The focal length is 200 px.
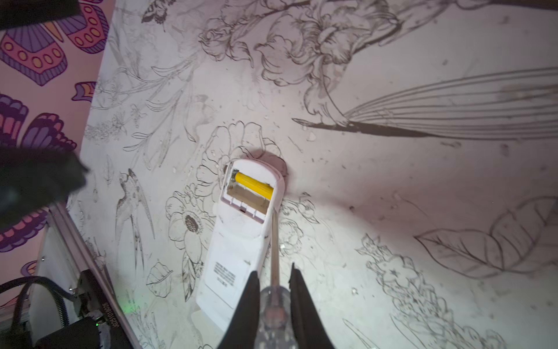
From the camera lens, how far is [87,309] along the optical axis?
1.023ft

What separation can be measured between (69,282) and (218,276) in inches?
15.51

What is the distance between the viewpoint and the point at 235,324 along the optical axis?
0.061m

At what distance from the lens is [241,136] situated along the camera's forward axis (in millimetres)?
195

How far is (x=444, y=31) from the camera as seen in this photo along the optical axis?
123mm

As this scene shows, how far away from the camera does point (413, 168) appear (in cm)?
12.8

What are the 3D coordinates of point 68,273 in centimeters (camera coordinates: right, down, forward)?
(-39.0, 18.4, 37.3)

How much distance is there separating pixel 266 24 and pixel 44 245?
2.098ft

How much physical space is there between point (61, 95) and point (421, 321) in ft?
1.972

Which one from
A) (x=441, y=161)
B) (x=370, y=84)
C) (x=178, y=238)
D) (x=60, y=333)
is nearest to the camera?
(x=441, y=161)

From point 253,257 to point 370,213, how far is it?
97 millimetres

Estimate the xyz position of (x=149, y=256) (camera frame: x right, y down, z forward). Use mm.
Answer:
(-164, 107, 259)

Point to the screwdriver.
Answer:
[274, 236]

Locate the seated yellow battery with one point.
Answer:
(255, 185)

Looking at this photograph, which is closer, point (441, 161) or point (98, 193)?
point (441, 161)

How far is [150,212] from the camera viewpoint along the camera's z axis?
26.2 centimetres

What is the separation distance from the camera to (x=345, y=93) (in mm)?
149

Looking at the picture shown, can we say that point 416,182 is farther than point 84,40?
No

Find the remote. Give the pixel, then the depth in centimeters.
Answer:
[241,241], 16.9 centimeters

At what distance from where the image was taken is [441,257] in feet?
0.390
